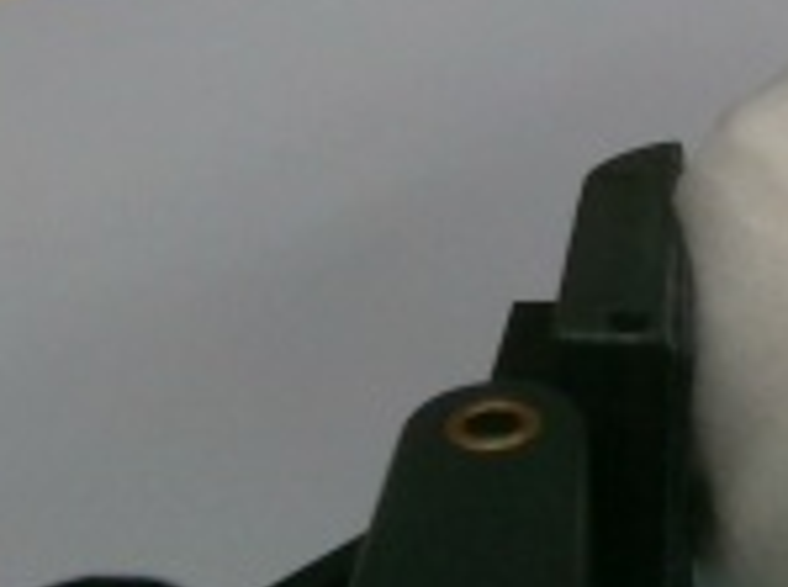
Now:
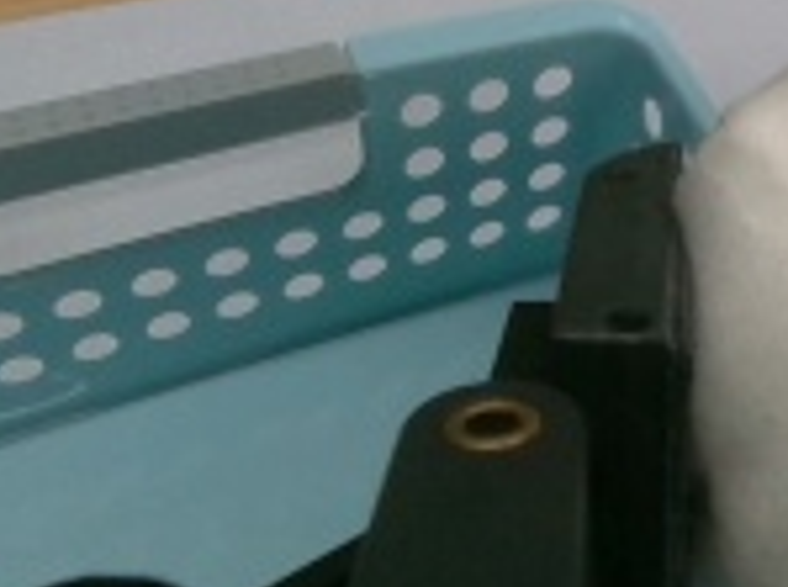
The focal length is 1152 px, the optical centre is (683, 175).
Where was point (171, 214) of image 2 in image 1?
out of view
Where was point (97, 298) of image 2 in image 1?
out of view
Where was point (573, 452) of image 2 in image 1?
on the gripper
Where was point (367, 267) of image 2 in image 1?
out of view
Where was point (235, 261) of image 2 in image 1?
out of view
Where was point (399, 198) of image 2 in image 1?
out of view
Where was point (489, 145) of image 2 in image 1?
out of view
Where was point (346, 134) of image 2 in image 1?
out of view
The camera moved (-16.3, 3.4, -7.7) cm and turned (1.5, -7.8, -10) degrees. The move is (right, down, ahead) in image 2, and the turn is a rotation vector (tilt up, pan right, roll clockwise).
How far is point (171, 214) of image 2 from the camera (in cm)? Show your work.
In image 1: out of view, so can't triangulate
Depth: about 30.0 cm
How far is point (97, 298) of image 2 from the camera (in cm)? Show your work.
In image 1: out of view, so can't triangulate
Depth: about 23.8 cm
